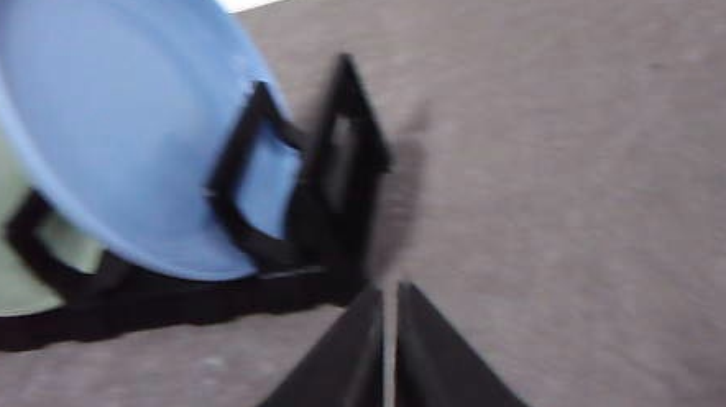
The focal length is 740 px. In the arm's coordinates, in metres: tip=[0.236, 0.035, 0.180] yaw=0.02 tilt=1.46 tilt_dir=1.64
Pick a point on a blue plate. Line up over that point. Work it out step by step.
Blue plate: at (119, 94)
Where the gripper would land: below the picture
Error right in the picture ≈ -0.157 m
Error up in the picture ≈ 0.250 m
Picture right, in the arm's axes = (cos(yaw), sin(yaw)) = (cos(0.02), sin(0.02)) = (1.000, 0.020)
Picture up, in the arm's axes = (-sin(yaw), cos(yaw)) = (-0.020, 1.000)
Move = error right * picture right + error up * picture up = -0.157 * (1.000, 0.020) + 0.250 * (-0.020, 1.000) = (-0.162, 0.247) m
Goal = tip + move = (0.236, 0.035) + (-0.162, 0.247) = (0.074, 0.282) m
Length of the move = sqrt((-0.162)^2 + 0.247^2) = 0.295 m
Lined up already (within 0.02 m)? 0.295 >= 0.02, so no
